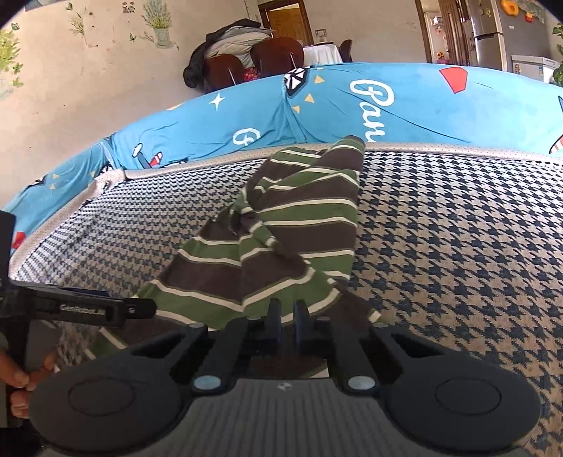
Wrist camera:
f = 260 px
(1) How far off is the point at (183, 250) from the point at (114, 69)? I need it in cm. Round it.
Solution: 153 cm
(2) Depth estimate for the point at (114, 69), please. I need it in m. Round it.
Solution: 1.04 m
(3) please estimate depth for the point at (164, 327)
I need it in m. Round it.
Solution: 0.22 m
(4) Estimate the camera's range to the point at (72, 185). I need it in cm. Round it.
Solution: 63 cm
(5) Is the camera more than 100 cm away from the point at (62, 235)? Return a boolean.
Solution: false
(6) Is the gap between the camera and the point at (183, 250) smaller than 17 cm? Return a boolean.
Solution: false
